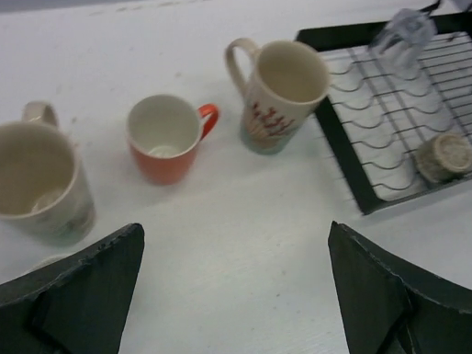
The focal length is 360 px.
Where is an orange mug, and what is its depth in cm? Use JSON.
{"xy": [166, 129], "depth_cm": 43.1}
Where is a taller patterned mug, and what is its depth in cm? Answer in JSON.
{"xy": [288, 83], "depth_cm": 46.2}
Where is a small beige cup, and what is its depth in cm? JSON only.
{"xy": [21, 175], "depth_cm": 33.7}
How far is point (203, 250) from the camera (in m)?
0.445
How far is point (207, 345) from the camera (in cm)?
40.4
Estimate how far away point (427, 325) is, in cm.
7.5
